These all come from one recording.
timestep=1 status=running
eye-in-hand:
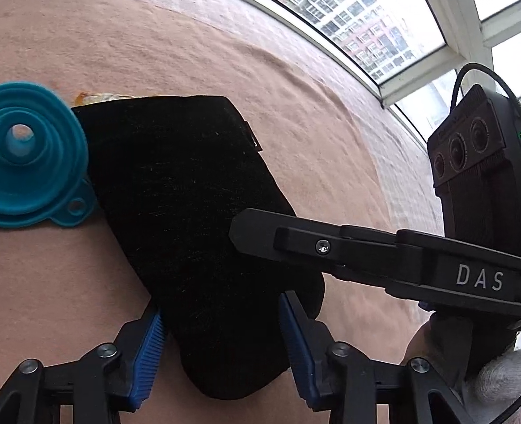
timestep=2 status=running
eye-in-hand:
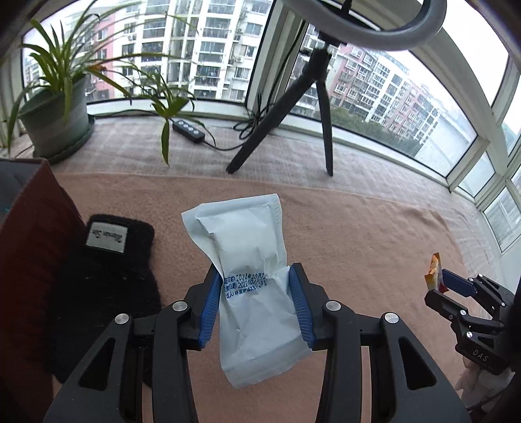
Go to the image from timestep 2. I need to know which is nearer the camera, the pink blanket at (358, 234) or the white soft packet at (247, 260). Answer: Should be the white soft packet.
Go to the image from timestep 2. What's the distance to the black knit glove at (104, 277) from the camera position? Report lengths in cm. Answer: The depth is 12.4 cm.
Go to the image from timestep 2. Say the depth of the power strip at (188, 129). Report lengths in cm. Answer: It's about 29.7 cm away.
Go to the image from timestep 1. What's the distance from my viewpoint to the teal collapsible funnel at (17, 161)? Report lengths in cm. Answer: Around 8.4 cm.
